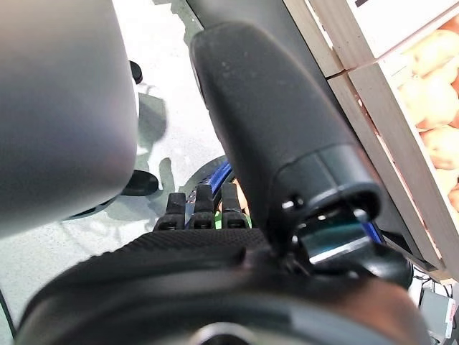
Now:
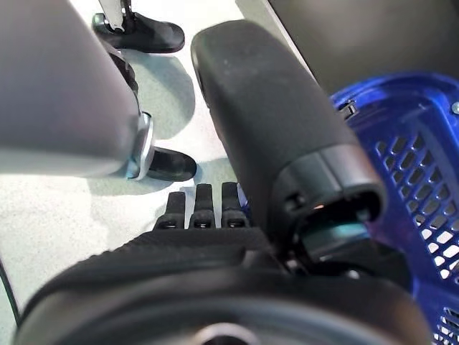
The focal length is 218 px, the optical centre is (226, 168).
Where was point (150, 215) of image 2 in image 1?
[120, 224]
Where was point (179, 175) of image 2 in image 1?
[144, 190]
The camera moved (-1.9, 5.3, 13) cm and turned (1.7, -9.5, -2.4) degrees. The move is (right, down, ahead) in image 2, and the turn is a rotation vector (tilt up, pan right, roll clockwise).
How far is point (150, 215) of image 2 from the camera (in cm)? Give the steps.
Same point in image 1: (120, 224)
Lens distortion: small
Corrected for the turn = (120, 224) rotated by (-1.7, 9.5, 2.4) degrees = (159, 224)
Parallax in x = 159 - 150 = 9 px, too small to triangulate
Estimated depth ≈ 48.3 cm
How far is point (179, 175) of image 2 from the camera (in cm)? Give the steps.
Same point in image 1: (144, 190)
Lens distortion: small
Corrected for the turn = (144, 190) rotated by (-1.7, 9.5, 2.4) degrees = (182, 193)
Parallax in y = 193 - 175 = 18 px
Pixels from centre = 193 - 168 = 25 px
Depth = (focal length × move down - pixels from centre × move ahead) / parallax = (218 × 5.3 - 25 × 13) / 18 = (1155.4 - 325) / 18 = 830.4 / 18 = 46.1 cm
